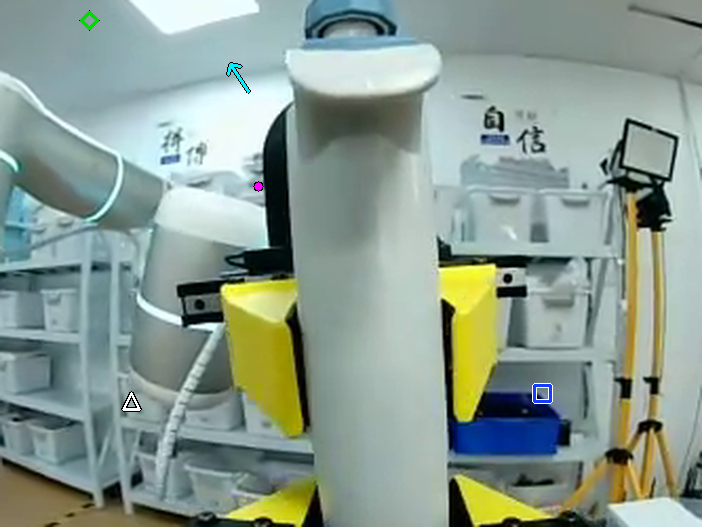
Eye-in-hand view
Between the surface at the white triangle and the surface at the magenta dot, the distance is 121 cm.
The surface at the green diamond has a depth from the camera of 191 cm.
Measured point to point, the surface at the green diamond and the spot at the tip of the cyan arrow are 99 cm apart.
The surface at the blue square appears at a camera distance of 208 cm.
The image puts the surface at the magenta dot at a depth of 195 cm.
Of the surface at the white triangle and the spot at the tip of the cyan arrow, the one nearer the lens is the surface at the white triangle.
